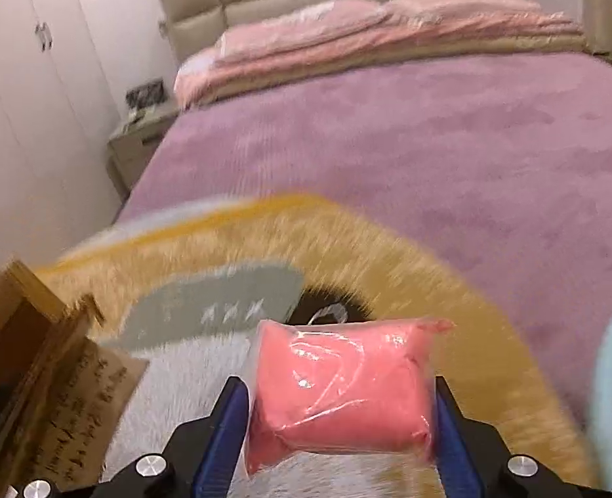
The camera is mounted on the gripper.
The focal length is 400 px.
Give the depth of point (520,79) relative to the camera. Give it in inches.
42.8 inches
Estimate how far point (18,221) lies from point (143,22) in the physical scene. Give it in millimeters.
1356 millimeters
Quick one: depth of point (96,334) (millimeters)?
282 millimeters
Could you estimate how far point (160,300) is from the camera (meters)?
0.289 meters
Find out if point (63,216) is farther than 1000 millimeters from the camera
Yes
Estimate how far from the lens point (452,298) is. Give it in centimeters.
22.3 centimeters
